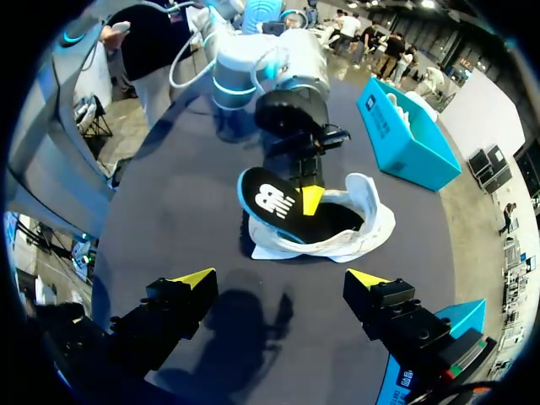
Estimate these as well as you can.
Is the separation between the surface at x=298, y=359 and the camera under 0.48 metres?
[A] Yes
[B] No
[A] Yes
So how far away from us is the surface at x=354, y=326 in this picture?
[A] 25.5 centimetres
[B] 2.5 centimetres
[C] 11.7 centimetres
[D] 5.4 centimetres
[A] 25.5 centimetres
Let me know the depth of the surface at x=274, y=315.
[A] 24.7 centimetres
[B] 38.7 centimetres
[A] 24.7 centimetres
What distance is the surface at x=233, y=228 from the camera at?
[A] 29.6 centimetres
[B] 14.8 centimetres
[A] 29.6 centimetres
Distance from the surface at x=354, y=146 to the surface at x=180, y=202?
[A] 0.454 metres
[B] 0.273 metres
[A] 0.454 metres
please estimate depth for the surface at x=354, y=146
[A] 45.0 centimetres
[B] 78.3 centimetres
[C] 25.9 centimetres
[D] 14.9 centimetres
[A] 45.0 centimetres
